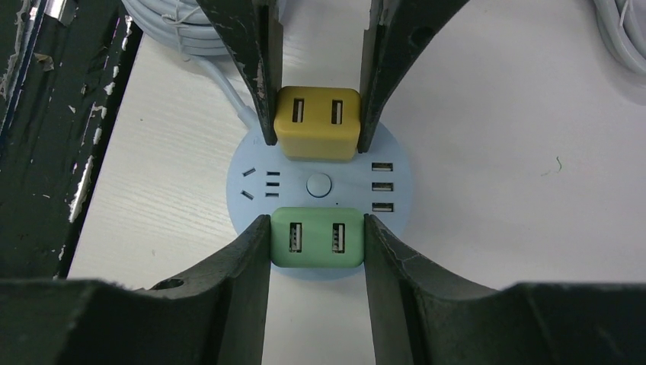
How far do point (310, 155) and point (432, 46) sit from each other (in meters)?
0.13

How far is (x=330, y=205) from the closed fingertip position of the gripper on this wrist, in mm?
39

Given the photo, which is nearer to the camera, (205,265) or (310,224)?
(205,265)

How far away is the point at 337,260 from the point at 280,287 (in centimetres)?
10.3

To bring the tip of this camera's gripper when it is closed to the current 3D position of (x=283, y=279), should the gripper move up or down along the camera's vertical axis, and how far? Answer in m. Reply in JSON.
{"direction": "down", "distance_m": 0.049}

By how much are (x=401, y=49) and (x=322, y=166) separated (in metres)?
0.09

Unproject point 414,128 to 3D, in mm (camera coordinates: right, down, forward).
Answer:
(65, -38, 229)

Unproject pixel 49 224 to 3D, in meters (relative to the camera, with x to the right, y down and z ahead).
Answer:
(-0.185, 0.028, 0.223)

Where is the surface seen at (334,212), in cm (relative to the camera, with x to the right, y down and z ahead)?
(0.6, 1.2, 14.0)

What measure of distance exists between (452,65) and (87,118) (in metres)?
0.26

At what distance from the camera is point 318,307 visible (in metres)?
0.23

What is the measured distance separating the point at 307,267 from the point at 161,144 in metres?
0.15

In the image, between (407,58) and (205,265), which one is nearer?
(205,265)

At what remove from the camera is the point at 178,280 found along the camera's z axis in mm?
77

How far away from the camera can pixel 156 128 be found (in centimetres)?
22.6

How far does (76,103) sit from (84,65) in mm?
27

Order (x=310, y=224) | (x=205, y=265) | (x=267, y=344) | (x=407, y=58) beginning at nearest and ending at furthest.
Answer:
(x=205, y=265) → (x=407, y=58) → (x=310, y=224) → (x=267, y=344)

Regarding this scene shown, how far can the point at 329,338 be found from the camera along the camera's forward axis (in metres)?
0.23

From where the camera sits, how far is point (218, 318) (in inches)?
2.66

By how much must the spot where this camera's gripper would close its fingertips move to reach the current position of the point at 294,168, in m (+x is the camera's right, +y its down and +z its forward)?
(-0.014, -0.026, 0.040)

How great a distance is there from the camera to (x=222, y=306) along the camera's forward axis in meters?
0.07

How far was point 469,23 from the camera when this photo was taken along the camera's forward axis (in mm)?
231

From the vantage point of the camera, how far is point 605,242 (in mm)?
230

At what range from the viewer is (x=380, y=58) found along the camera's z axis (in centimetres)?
11.6

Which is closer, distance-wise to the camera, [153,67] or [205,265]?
[205,265]

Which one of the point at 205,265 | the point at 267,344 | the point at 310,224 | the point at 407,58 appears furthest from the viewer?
the point at 267,344

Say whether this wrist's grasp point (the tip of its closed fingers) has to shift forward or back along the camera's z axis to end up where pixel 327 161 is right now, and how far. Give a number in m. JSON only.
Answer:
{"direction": "forward", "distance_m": 0.036}
